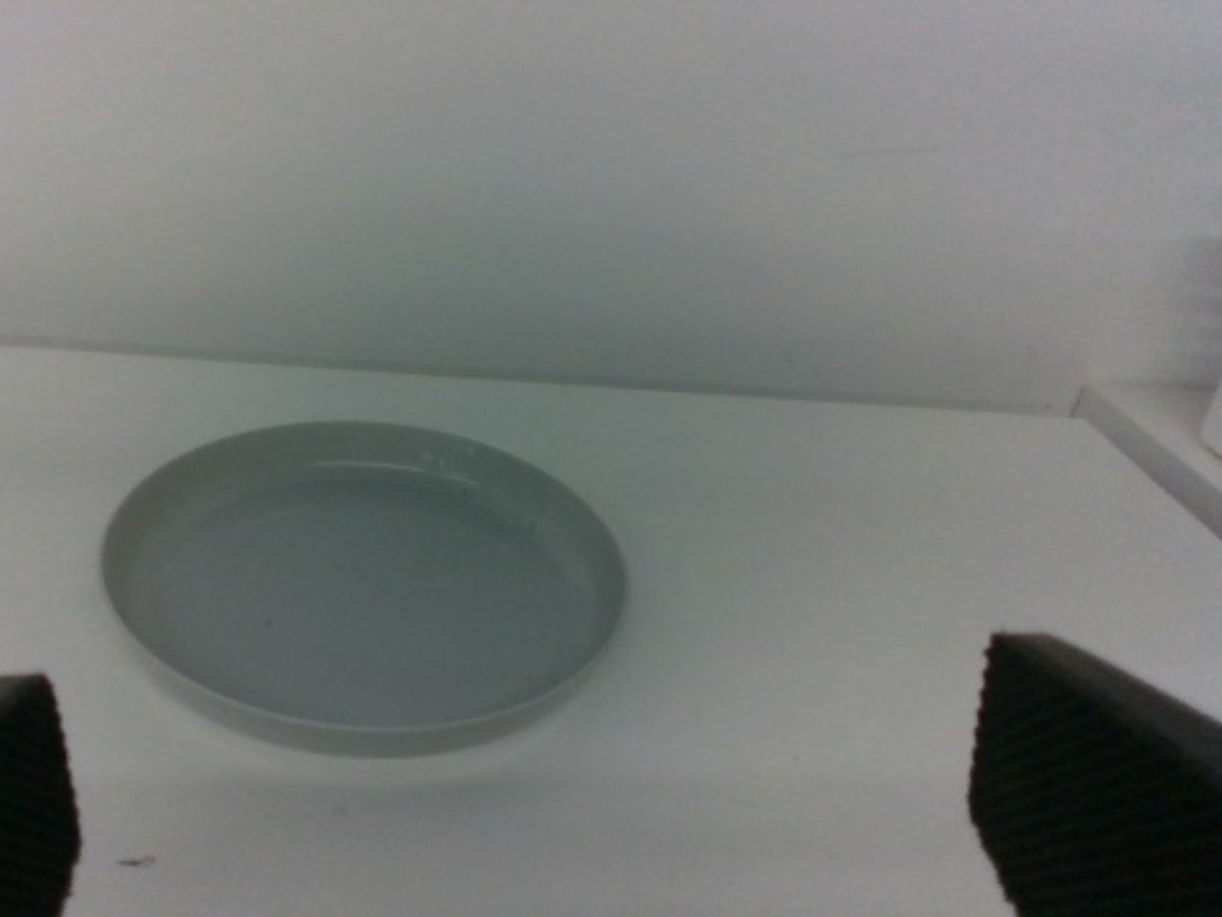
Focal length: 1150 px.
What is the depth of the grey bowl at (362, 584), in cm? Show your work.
Actual size ≈ 18.8 cm
Opposite edges: (105, 587), (625, 587)
Size in the image = 625 - 105 = 520 px
Distance from the camera = focal length × actual size / size in the image = 1150 × 18.8 / 520 = 41.6 cm
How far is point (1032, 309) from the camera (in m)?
0.663
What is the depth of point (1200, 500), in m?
0.577
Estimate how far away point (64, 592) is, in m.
0.402
